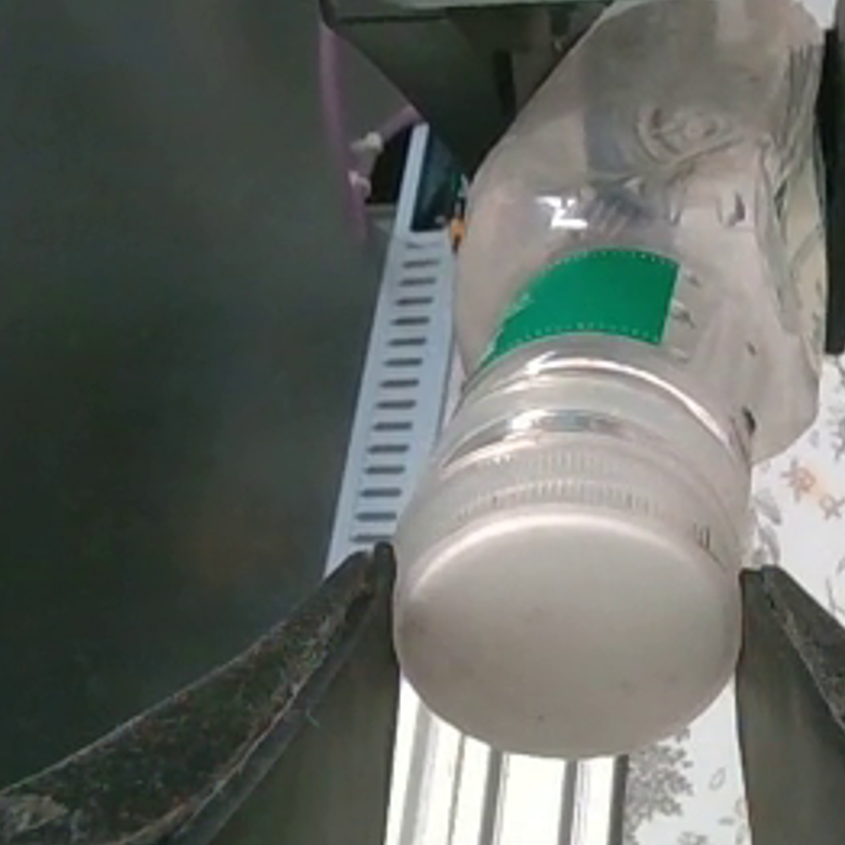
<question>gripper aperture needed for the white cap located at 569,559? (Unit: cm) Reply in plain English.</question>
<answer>Approximately 3.7 cm.</answer>
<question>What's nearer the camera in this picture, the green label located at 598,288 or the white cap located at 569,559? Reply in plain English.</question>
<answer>Going with the white cap.</answer>
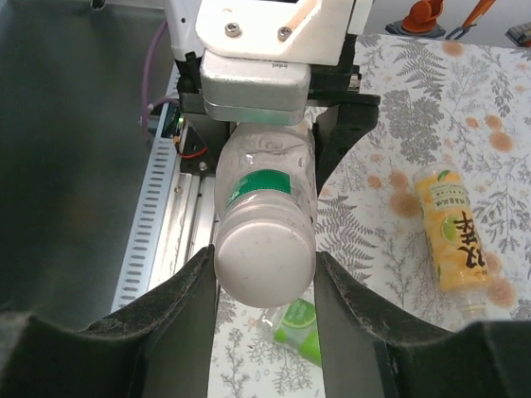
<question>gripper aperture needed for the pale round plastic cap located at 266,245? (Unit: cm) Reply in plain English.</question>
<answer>Approximately 3.7 cm.</answer>
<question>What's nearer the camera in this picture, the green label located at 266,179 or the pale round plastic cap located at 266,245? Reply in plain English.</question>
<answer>Going with the pale round plastic cap.</answer>
